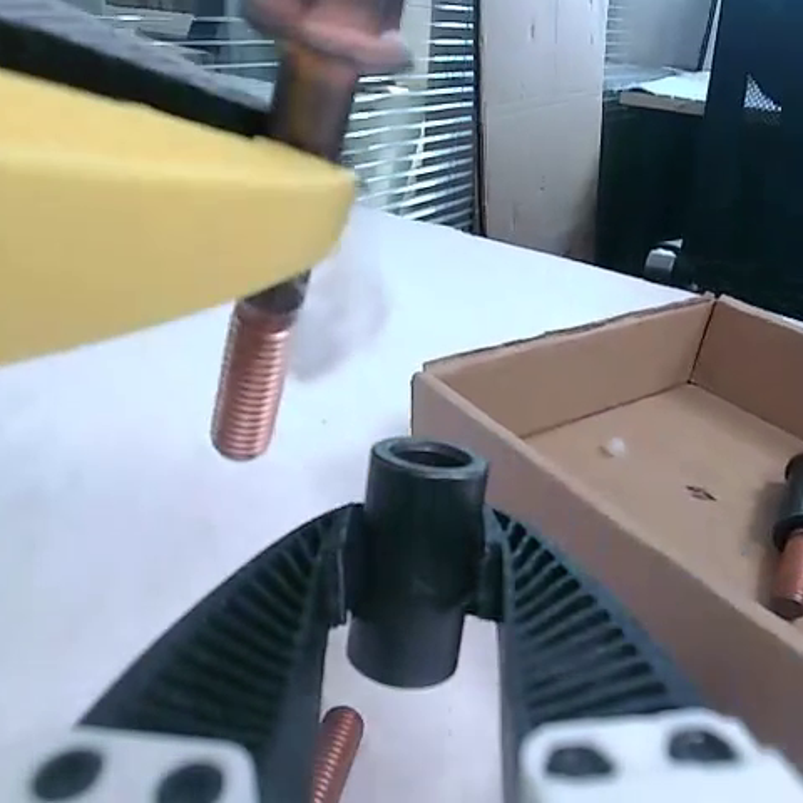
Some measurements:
(1) Does the black cylindrical sleeve fit in 1.5 inches of space side to side? Reply YES or NO.
Solution: YES.
(2) Compute the depth of the black cylindrical sleeve in camera coordinates. Roughly is fine. Reply in plain English.
Solution: That's 5 inches.
